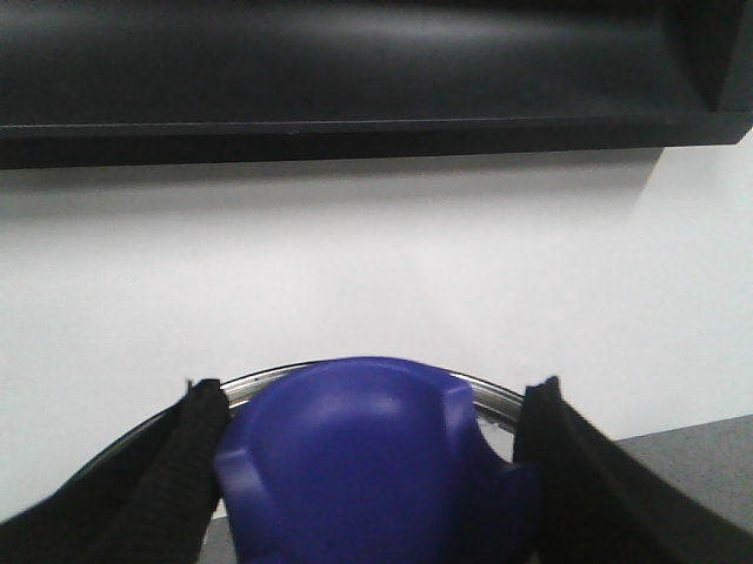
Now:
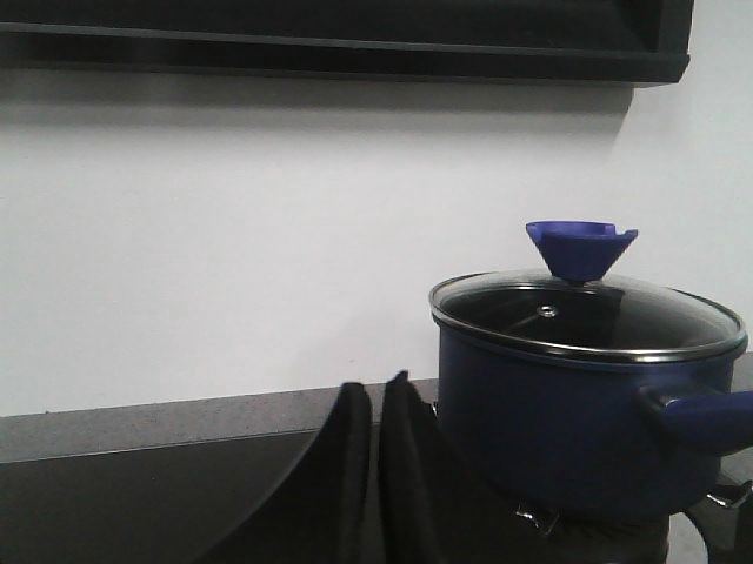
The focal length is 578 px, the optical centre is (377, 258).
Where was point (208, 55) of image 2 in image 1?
[64, 154]
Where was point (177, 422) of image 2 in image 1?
out of view
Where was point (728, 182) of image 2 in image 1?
out of view
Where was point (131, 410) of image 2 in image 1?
out of view
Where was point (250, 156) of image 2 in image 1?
[153, 251]
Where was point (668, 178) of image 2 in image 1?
[700, 237]
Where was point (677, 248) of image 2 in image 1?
[699, 317]
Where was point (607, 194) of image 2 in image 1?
[625, 262]
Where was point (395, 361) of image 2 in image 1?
hidden
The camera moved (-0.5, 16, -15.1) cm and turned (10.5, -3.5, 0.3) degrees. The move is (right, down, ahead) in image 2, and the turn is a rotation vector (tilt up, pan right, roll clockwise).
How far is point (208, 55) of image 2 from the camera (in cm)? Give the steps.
Same point in image 1: (64, 154)
Lens distortion: small
Corrected for the turn = (64, 154) rotated by (-10.5, 3.5, -0.3) degrees = (112, 264)
Parallax in y = 264 − 55 = 209 px
Pixels from centre = 264 − 258 = 6 px
Depth = (focal length × move down − pixels from centre × move ahead) / parallax = (578 × 16 − 6 × (-15.1)) / 209 = (9248 − (-90.6)) / 209 = 9338.6 / 209 = 44.7 cm
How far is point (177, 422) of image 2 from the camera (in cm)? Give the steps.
Same point in image 1: out of view, so can't triangulate
Depth by eye ≈ 51.8 cm
